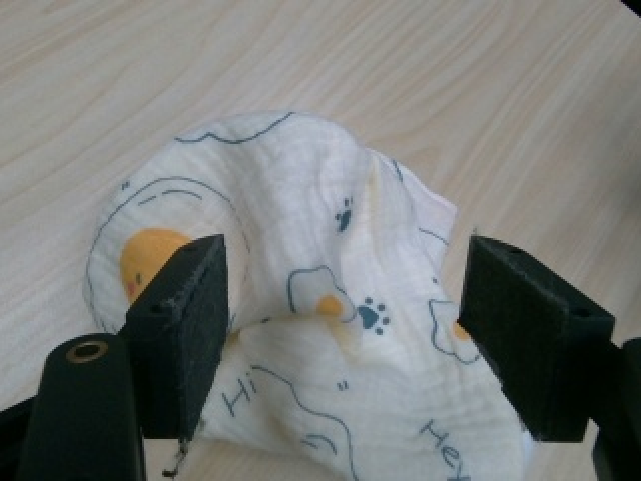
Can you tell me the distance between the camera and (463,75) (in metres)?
0.261

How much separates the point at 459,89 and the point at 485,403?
176mm

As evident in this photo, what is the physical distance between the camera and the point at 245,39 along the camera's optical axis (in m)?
0.230

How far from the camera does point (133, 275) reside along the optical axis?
0.450ft

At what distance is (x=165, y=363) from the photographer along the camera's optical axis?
68 mm

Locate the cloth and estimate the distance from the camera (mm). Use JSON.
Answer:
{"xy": [325, 251], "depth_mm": 148}

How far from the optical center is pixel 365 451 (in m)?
0.137

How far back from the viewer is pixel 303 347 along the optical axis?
0.461ft

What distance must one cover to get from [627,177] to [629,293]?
7.5 centimetres

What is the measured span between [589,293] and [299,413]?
0.178 m

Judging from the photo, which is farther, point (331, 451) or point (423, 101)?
point (423, 101)

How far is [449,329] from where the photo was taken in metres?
0.181

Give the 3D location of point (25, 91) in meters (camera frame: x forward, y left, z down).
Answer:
(0.192, 0.135, -0.068)

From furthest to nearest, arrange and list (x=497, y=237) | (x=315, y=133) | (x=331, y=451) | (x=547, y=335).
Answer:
(x=497, y=237)
(x=315, y=133)
(x=331, y=451)
(x=547, y=335)

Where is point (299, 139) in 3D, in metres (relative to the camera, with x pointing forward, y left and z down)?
(0.153, 0.008, -0.036)

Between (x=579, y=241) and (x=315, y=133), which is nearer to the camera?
(x=315, y=133)

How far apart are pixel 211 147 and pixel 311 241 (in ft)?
0.165

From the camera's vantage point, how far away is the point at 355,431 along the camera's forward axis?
13.8cm
